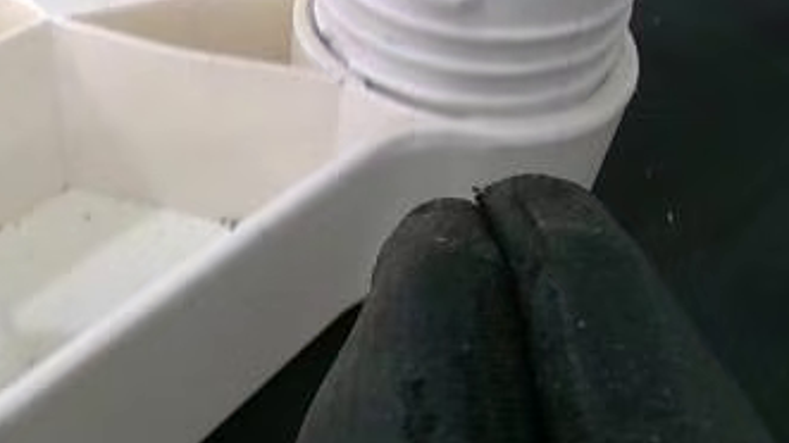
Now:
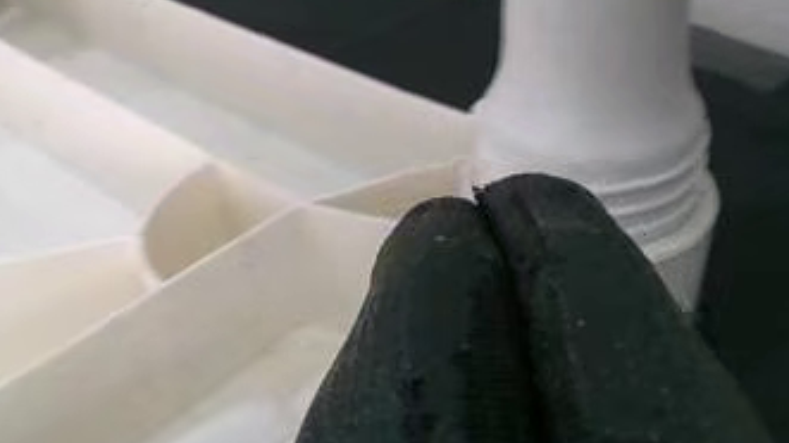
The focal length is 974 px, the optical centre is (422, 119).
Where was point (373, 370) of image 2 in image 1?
on the gripper
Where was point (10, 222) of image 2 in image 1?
out of view
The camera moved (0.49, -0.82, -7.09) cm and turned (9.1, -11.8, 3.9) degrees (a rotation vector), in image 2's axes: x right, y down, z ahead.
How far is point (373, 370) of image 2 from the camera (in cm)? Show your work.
Same point in image 1: it moves with the camera, so can't triangulate
Depth ≈ 6.8 cm
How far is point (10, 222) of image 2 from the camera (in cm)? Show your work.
Same point in image 1: out of view, so can't triangulate
Depth ≈ 27.7 cm
